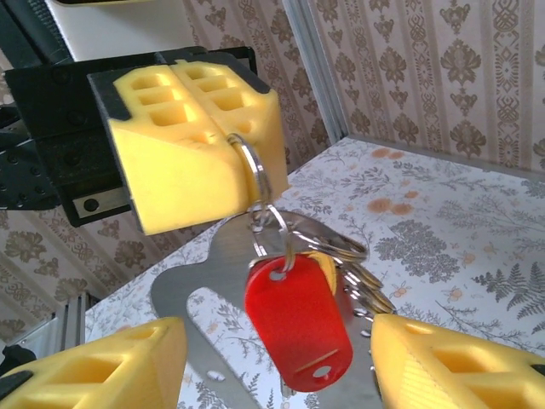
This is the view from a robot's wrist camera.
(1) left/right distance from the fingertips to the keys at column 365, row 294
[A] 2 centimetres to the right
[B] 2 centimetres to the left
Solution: A
